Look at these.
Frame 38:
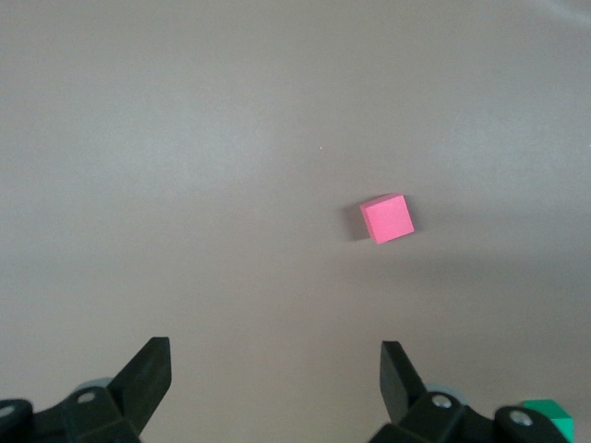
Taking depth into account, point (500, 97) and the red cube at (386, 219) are 27.4 centimeters apart.
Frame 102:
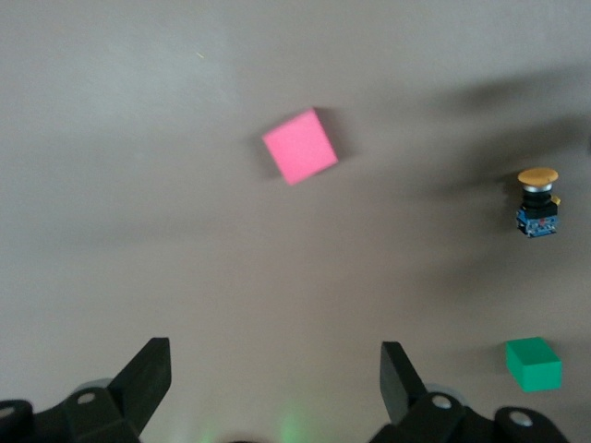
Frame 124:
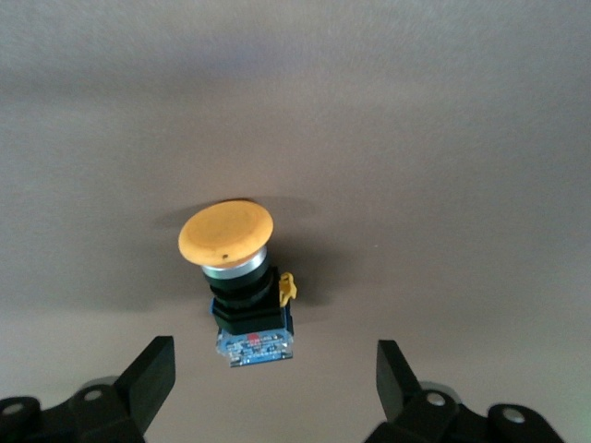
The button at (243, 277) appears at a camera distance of 14.5 centimeters.
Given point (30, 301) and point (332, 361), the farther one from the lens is point (332, 361).
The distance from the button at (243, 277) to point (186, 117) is 6.6 centimeters.
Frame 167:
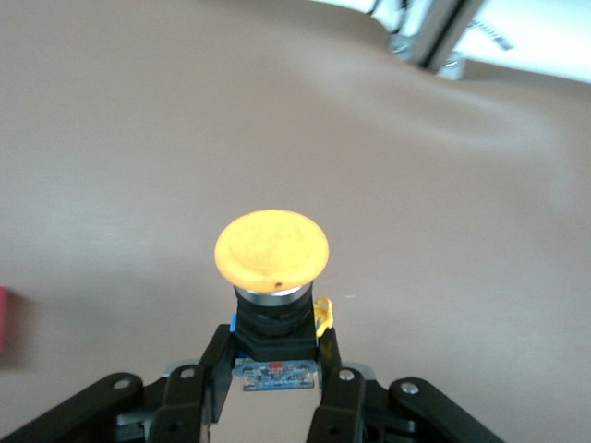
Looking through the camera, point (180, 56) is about 38.1 centimeters away.
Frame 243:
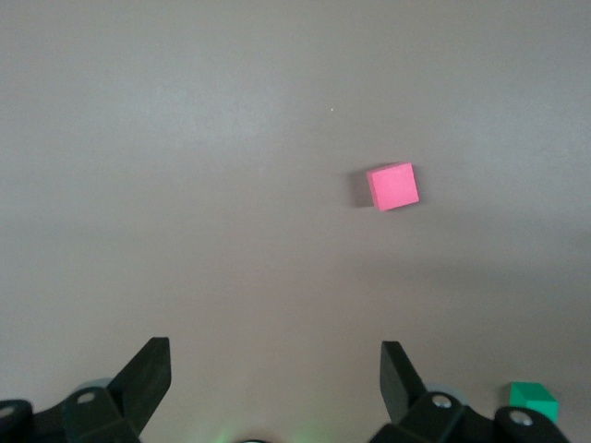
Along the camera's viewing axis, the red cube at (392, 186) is 52.7 centimeters out.
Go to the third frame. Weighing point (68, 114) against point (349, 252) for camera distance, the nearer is point (68, 114).
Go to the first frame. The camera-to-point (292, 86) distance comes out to 57.3 centimeters.
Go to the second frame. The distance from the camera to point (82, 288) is 53.3 centimeters.
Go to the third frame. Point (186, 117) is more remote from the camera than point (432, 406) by 3.5 centimeters.
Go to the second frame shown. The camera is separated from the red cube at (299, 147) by 37.9 centimeters.
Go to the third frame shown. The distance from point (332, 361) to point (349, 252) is 8.3 centimeters.
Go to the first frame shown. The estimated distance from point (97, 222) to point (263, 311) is 32.6 centimeters.
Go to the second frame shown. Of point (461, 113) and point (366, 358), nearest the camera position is point (461, 113).
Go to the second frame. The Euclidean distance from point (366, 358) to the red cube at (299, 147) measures 35.4 centimeters.
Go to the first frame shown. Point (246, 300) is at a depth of 62.4 centimeters.
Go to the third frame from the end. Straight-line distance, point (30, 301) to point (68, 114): 10.5 centimeters.
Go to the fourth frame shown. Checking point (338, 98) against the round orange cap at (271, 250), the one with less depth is the round orange cap at (271, 250).
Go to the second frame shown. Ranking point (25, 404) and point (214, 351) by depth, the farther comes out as point (214, 351).
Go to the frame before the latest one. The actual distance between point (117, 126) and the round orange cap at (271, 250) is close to 32.5 centimeters.
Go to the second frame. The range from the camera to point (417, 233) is 47.2 centimeters.
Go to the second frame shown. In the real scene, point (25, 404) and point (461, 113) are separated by 44.9 centimeters, point to point.
